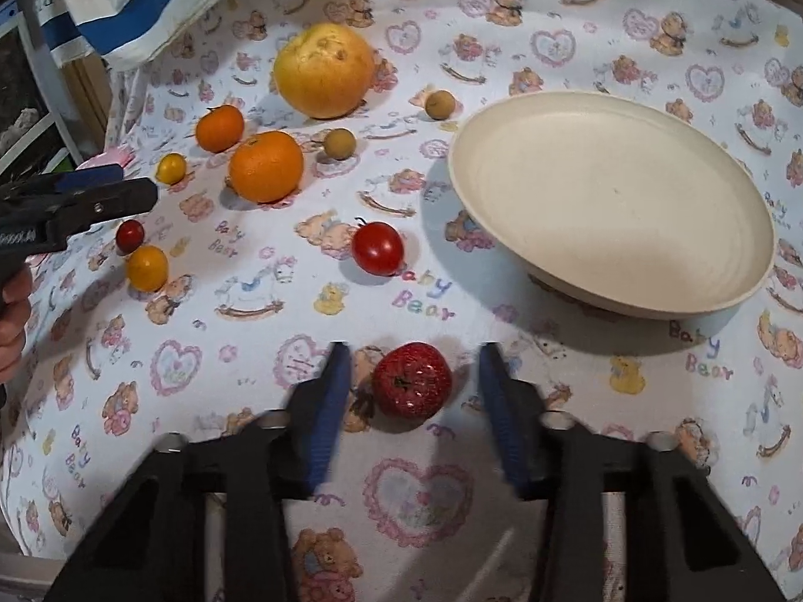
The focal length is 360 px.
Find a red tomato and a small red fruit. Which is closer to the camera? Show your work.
Red tomato: pixel (377, 247), depth: about 15.9 cm
Small red fruit: pixel (413, 382), depth: about 11.0 cm
Comparison: 11.0 < 15.9
Closer to the camera: small red fruit
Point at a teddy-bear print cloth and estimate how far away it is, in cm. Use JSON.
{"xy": [272, 303], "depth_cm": 16.6}
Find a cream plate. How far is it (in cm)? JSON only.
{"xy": [618, 205], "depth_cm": 17.4}
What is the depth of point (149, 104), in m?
0.406
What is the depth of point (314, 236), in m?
0.195
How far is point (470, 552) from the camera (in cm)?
8.5
